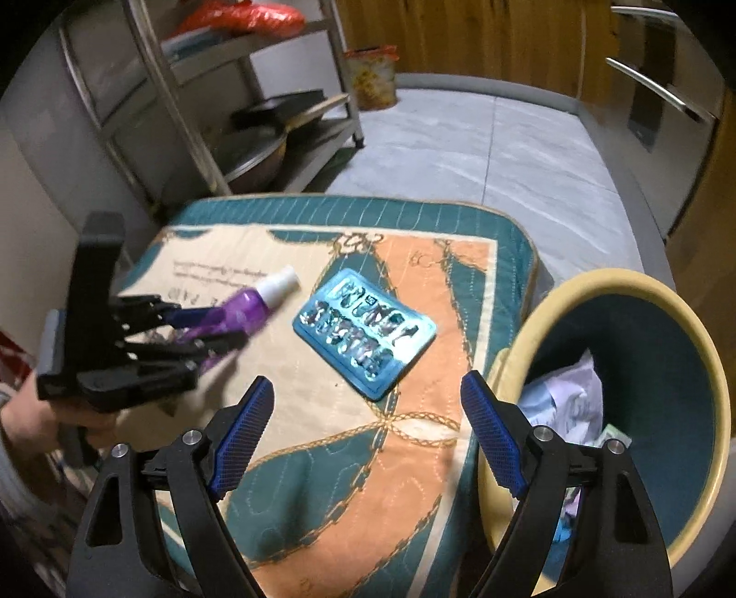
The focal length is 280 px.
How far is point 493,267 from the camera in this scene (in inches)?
8.40

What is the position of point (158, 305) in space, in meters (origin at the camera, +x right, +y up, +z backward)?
(-0.184, 0.000, -0.197)

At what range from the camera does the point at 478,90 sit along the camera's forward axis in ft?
3.449

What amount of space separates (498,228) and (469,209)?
0.118ft

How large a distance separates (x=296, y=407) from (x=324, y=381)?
0.091 feet

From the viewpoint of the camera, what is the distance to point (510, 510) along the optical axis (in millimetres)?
102

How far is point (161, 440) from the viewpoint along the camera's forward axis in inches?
7.15

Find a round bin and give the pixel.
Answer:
[620,285]

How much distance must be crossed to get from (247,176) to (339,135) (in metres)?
0.364

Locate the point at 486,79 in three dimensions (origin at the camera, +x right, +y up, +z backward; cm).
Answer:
(58.1, 111.3, -97.8)

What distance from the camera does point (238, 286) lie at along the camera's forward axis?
264 mm

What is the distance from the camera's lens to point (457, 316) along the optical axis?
0.655ft

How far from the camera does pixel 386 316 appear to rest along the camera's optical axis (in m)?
0.204

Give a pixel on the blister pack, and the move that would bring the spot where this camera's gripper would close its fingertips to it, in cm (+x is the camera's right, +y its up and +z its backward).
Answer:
(365, 333), offset (-0.4, 1.6, -7.0)

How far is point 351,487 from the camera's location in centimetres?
15.0

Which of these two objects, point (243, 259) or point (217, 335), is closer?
point (217, 335)

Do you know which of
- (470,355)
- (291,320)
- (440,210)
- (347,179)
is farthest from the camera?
(347,179)

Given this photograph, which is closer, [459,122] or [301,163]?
[301,163]

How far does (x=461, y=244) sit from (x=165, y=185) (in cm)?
68.8
